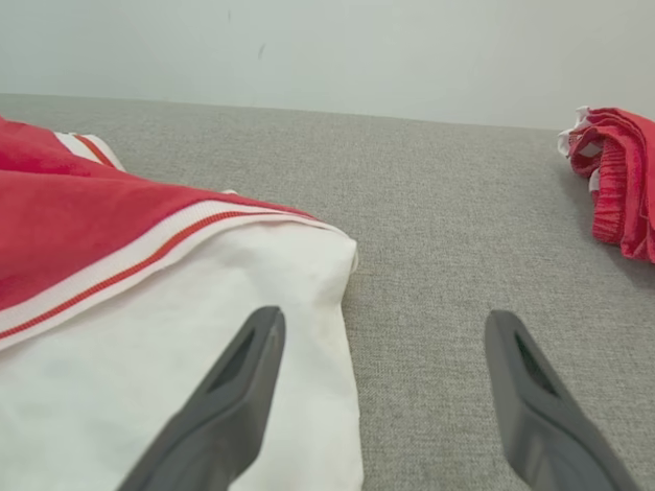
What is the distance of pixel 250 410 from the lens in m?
0.085

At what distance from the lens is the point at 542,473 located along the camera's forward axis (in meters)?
0.074

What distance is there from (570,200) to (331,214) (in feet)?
0.469

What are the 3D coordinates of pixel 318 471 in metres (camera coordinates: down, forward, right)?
(0.070, 0.160, -0.003)

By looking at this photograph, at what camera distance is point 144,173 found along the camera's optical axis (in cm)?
28.7

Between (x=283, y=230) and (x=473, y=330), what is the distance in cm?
8.7

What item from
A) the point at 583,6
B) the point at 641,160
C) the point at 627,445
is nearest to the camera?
the point at 627,445

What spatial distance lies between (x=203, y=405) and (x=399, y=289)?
148 mm

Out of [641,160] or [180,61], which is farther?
[180,61]

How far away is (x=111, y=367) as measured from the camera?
0.563ft

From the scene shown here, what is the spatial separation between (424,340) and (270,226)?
75 millimetres

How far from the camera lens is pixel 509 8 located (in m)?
0.527

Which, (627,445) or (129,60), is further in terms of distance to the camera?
(129,60)

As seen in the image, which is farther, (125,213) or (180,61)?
(180,61)

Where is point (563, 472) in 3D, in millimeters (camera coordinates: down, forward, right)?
(33, 70, 34)

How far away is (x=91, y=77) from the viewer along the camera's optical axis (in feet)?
2.016

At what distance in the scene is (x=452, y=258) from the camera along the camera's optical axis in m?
0.239

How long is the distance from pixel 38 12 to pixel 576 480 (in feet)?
2.224

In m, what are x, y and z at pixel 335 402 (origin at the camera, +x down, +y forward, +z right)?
(0.054, 0.174, 0.003)

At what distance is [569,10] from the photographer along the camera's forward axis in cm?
52.2

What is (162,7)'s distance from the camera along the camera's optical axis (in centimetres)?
56.2

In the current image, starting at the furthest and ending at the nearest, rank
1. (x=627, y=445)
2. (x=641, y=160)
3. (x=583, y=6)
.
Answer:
(x=583, y=6) → (x=641, y=160) → (x=627, y=445)
